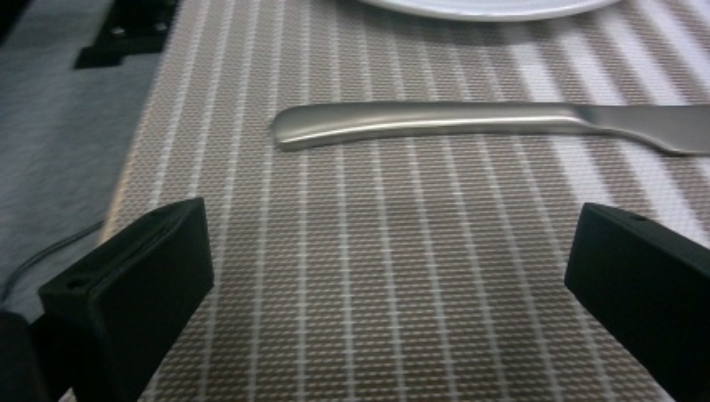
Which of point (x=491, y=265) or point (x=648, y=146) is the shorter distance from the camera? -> Point (x=491, y=265)
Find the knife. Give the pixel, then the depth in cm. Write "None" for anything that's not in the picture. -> (x=468, y=121), 13.9 centimeters
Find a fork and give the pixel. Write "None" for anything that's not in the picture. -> None
